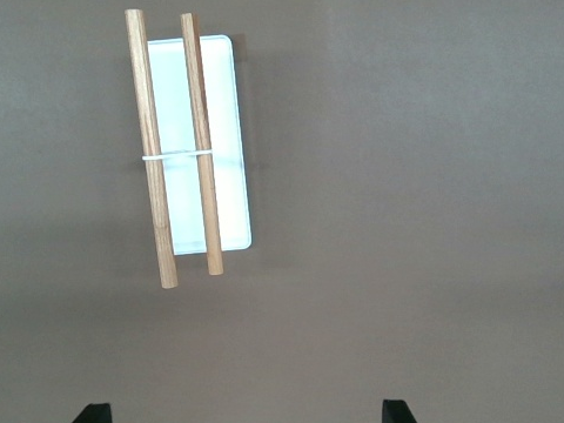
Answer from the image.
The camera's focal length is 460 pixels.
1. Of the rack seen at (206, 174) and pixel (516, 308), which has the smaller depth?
The rack seen at (206, 174)
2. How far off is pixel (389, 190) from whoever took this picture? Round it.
0.54 m
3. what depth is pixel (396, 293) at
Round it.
0.56 m
